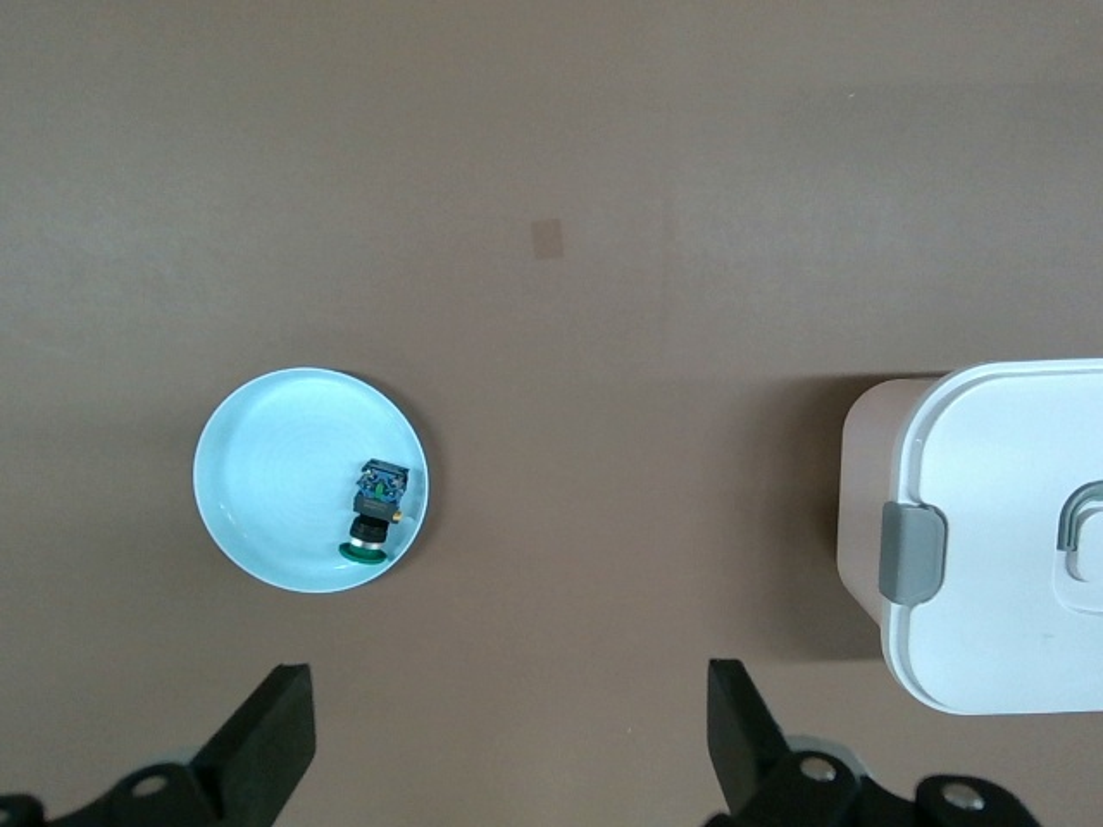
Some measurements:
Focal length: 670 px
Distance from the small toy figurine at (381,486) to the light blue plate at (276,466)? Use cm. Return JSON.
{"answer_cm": 9.4}
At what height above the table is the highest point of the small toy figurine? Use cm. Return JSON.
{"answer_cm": 3.0}
